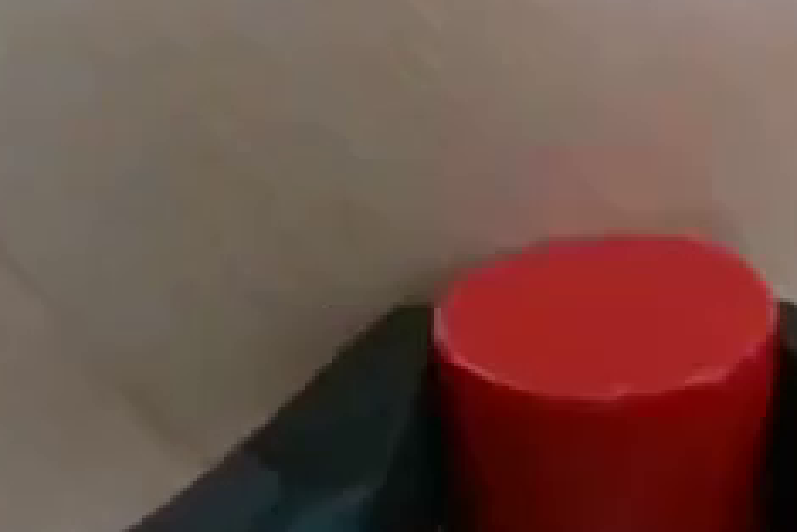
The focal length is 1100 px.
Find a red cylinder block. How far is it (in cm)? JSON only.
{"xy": [605, 333], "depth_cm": 8.9}
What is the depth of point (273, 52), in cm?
9.7
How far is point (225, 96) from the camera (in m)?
0.097
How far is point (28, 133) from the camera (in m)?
0.096
